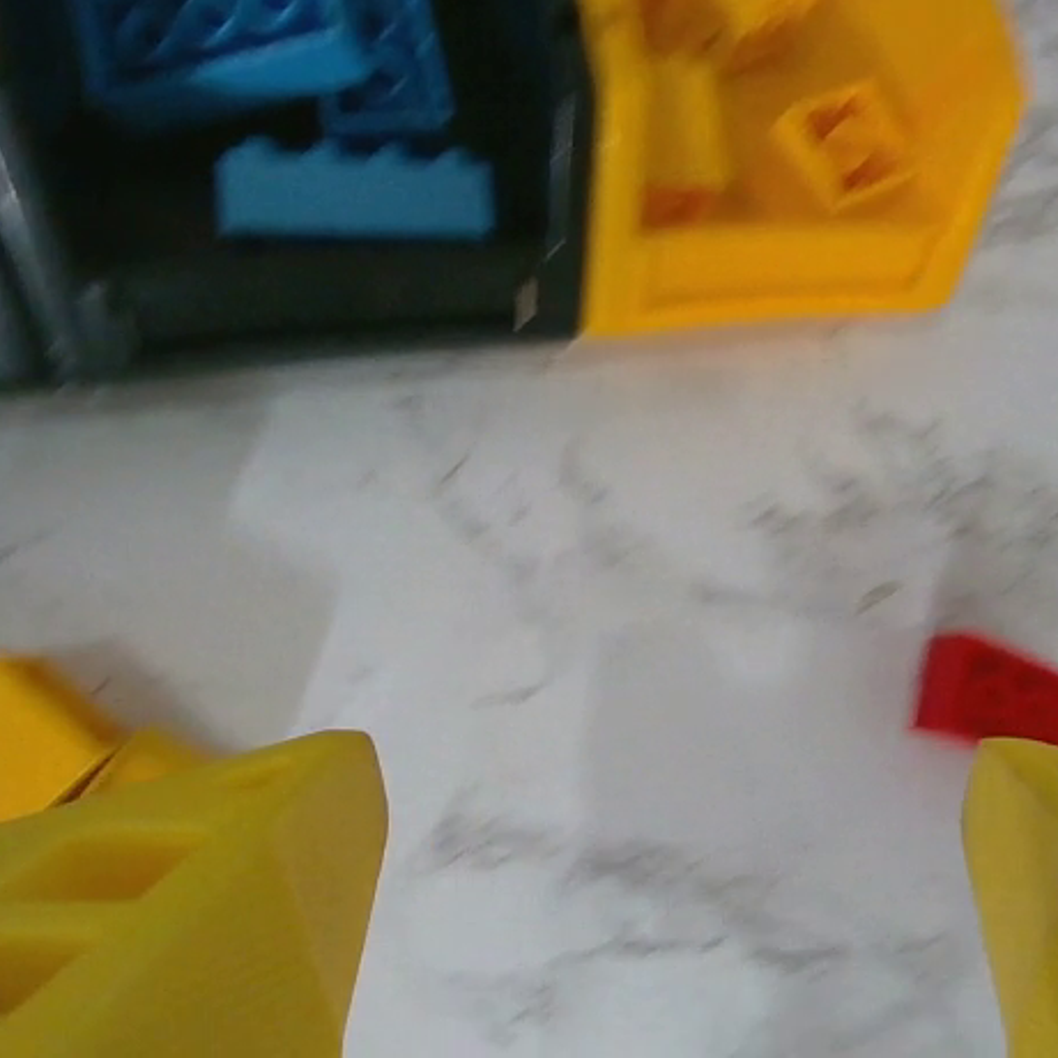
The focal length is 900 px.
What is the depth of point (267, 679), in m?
0.23
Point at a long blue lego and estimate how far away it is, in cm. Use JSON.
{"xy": [405, 97], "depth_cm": 23.6}
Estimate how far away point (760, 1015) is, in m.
0.25
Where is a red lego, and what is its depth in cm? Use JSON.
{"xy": [983, 688], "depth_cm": 26.9}
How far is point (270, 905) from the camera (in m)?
0.07
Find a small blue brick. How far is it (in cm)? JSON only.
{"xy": [318, 194], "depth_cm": 21.6}
